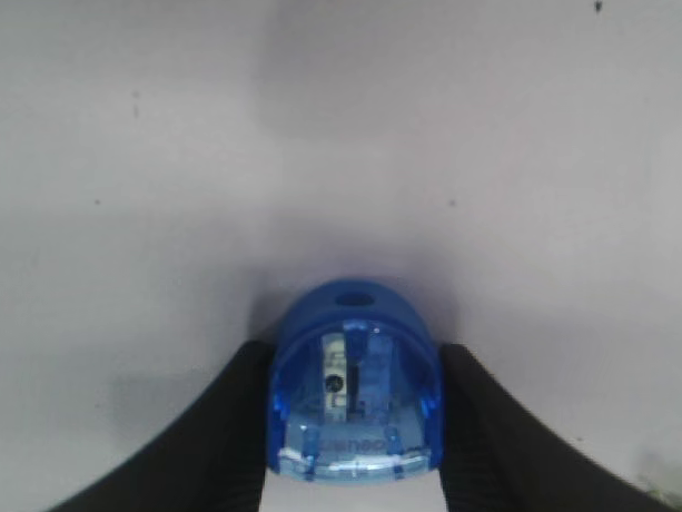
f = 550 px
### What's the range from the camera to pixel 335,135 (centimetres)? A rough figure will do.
~11 centimetres

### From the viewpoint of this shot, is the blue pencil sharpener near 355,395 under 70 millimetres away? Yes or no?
no

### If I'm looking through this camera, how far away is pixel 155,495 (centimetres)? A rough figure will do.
~7 centimetres

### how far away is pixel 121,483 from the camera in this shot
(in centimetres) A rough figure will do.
~7 centimetres

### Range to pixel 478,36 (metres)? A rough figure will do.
~0.10 metres

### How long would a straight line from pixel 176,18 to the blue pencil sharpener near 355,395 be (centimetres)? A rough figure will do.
~8 centimetres

